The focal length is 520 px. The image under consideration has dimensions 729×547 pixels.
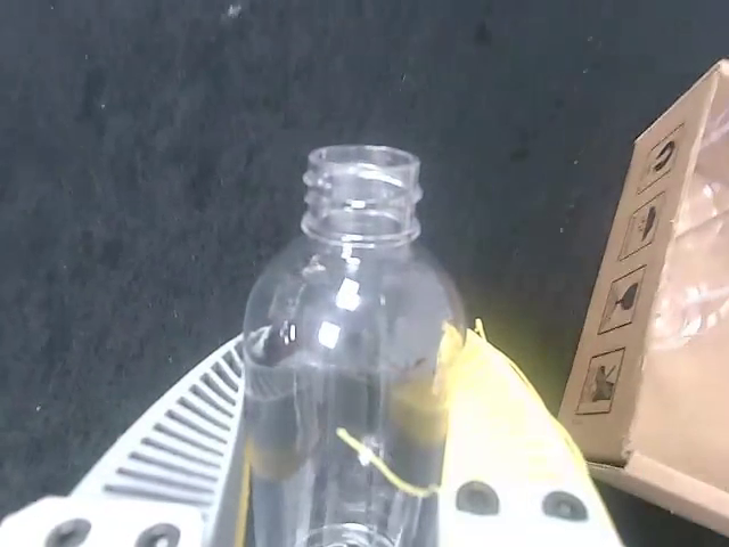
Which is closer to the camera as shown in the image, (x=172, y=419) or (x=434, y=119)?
(x=172, y=419)

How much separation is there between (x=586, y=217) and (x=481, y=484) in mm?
179

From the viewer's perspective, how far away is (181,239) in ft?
0.713

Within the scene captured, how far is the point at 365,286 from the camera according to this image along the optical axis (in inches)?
4.01

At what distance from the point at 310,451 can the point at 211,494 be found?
0.79 inches

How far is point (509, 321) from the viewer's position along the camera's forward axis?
212mm

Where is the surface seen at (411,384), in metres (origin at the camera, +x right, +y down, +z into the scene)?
(0.011, 0.022, 0.096)

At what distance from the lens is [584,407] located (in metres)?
0.185

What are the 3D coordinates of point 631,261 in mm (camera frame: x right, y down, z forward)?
(105, -2, 196)

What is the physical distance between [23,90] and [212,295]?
0.440 feet

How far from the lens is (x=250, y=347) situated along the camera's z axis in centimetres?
10.4

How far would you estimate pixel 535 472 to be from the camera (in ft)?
0.275

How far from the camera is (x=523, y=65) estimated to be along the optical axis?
254mm

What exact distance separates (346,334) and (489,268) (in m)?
0.136

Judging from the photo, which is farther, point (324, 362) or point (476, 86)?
point (476, 86)

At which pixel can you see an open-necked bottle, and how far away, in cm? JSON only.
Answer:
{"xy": [359, 286], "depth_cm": 10.2}

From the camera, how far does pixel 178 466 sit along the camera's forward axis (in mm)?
86

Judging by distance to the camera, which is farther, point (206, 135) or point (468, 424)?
point (206, 135)
